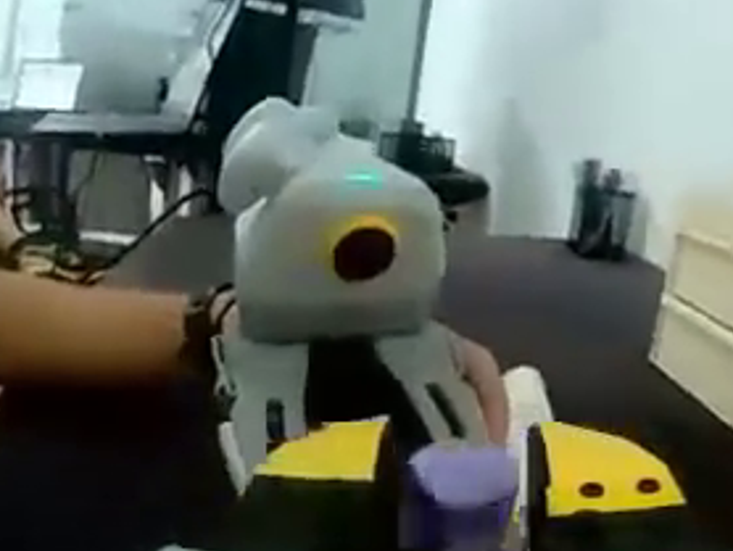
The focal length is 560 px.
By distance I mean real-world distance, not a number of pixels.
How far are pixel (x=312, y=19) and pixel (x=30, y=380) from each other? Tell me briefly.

About 1203 mm.

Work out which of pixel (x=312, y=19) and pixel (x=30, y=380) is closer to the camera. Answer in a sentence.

The closer one is pixel (x=30, y=380).

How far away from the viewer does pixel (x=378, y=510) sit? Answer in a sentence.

I'd estimate 86 mm.

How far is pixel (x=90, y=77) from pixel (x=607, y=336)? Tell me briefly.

Best guess: 2717 mm.

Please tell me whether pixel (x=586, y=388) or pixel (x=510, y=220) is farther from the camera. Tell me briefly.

pixel (x=510, y=220)

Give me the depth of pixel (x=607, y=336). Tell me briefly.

Close to 476 mm.

